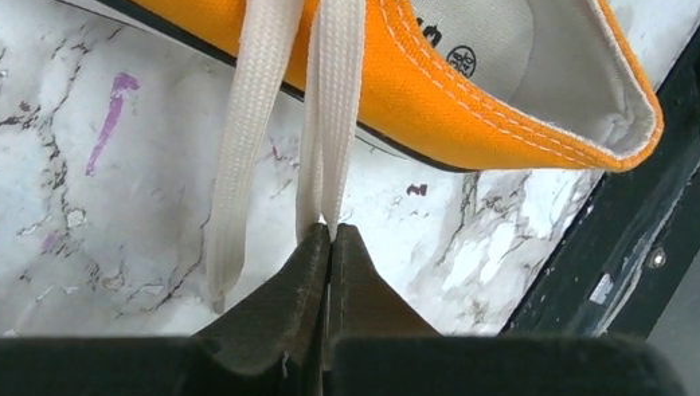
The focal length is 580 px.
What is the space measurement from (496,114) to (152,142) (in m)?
0.087

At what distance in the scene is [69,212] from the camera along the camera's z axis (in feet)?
0.476

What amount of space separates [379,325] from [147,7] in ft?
0.249

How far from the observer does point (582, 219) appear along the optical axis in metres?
0.276

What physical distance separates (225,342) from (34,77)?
0.090 metres

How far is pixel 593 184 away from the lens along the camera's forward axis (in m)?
0.271

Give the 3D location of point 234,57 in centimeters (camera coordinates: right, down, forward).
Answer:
(-2.5, -3.1, 12.6)

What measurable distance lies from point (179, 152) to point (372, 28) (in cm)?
6.5

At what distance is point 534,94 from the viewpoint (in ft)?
0.591

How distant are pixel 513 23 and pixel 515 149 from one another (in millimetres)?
52

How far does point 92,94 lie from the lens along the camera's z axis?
13.9cm

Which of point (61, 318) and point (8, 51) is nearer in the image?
point (8, 51)

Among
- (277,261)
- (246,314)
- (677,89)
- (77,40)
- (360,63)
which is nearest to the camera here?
(246,314)

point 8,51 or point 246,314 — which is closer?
point 246,314

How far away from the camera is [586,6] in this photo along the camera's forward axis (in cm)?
13.6

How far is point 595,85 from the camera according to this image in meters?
0.157

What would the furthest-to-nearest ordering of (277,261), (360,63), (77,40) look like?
(277,261) > (77,40) > (360,63)

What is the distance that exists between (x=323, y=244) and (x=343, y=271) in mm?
19

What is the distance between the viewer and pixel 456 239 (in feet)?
0.751

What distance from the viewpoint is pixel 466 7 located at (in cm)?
16.5

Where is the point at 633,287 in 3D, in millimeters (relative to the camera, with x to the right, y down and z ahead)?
(155, 49, 316)

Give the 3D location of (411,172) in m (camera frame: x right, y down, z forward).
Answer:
(0.022, -0.009, 0.205)

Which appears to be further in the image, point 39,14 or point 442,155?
point 442,155
